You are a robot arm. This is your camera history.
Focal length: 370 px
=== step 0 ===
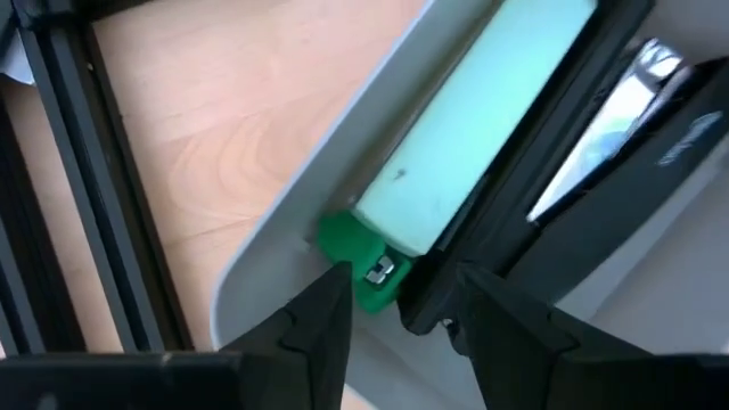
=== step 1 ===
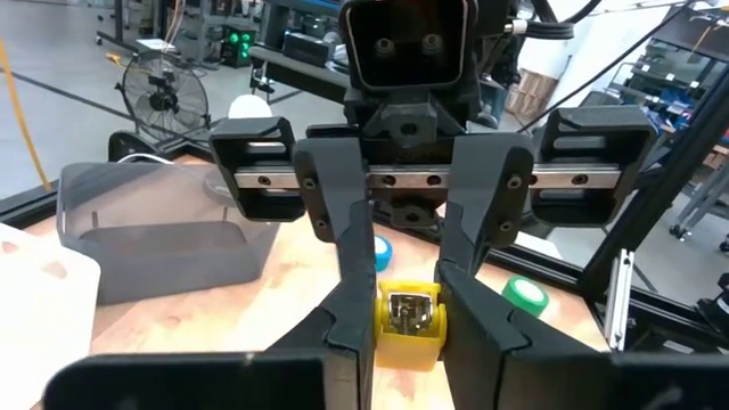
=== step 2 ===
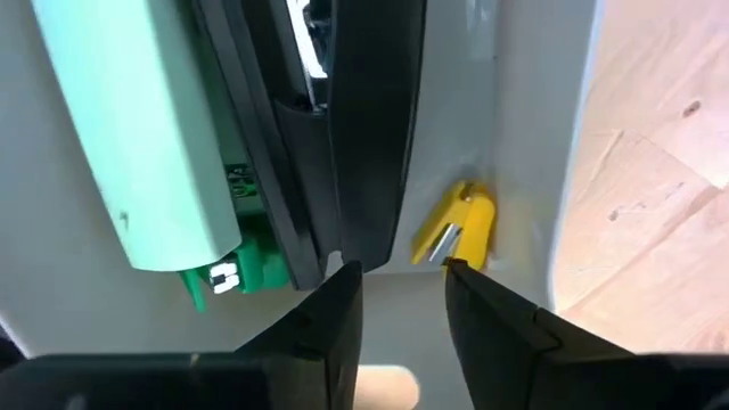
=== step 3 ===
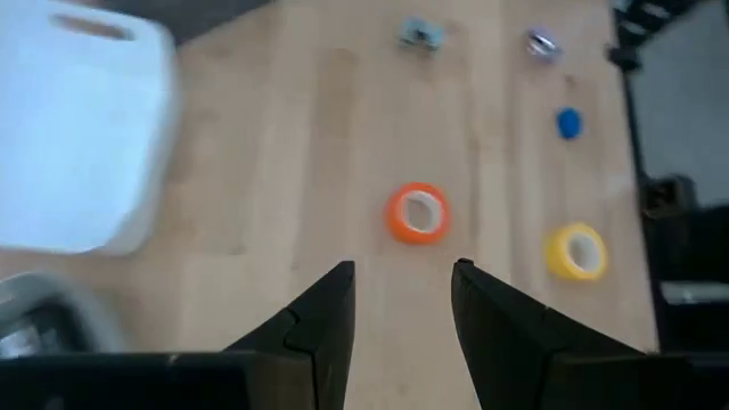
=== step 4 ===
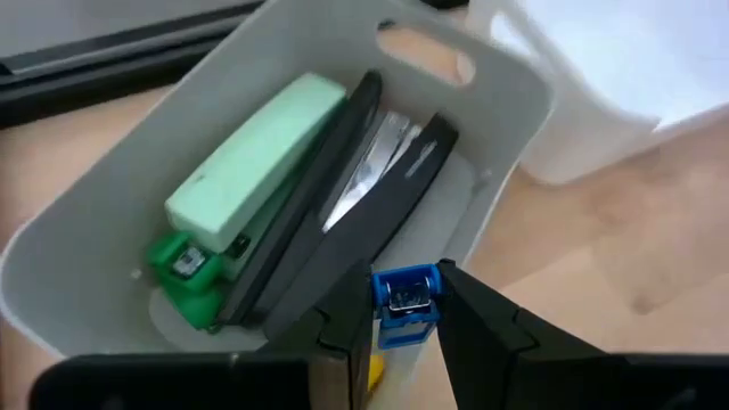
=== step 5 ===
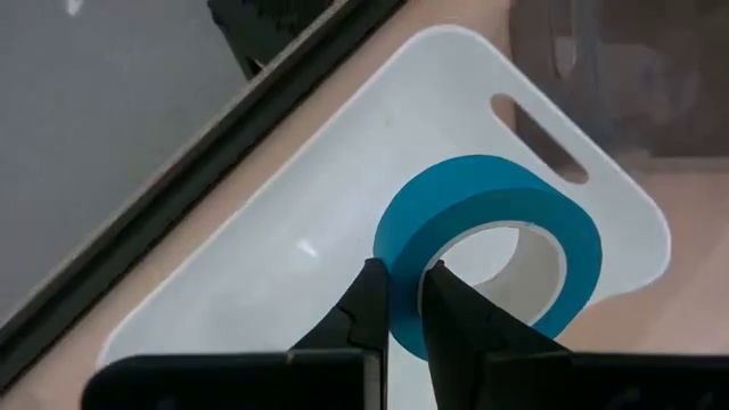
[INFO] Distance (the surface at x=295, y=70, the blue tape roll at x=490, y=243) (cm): 14.6
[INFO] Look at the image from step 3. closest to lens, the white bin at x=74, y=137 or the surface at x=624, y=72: white bin at x=74, y=137
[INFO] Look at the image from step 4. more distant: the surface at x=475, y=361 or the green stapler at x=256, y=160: green stapler at x=256, y=160
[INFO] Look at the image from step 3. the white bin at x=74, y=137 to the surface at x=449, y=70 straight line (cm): 40.6
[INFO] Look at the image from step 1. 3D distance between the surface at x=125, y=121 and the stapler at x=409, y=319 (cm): 307.7
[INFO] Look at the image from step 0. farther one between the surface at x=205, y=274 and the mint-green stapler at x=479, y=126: surface at x=205, y=274
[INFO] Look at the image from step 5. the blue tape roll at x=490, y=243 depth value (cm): 21.0
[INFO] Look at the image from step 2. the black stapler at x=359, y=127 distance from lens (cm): 10.4
